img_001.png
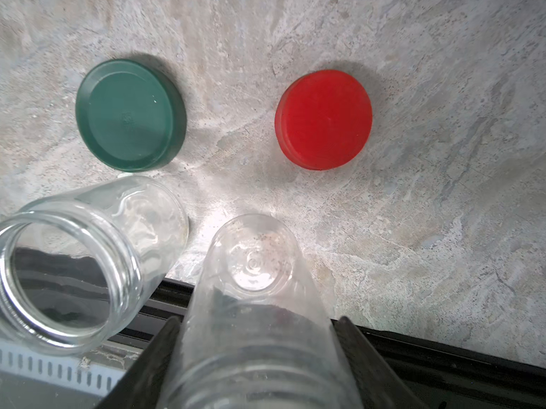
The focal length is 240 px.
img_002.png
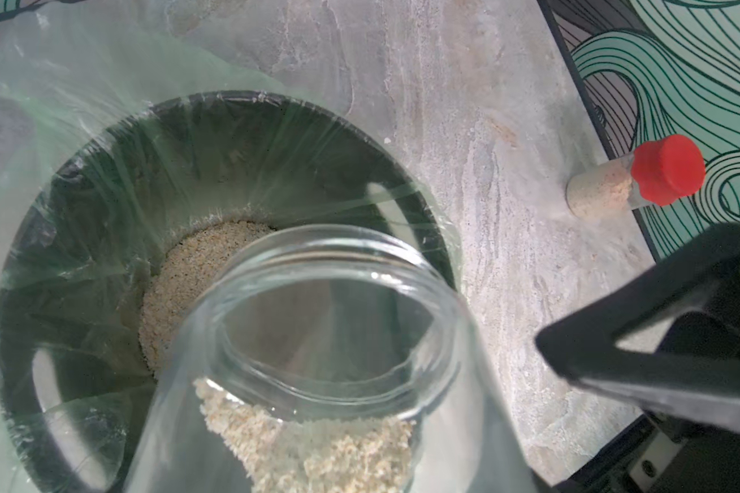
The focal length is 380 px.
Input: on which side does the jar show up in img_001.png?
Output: Left.
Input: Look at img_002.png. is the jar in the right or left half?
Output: Right.
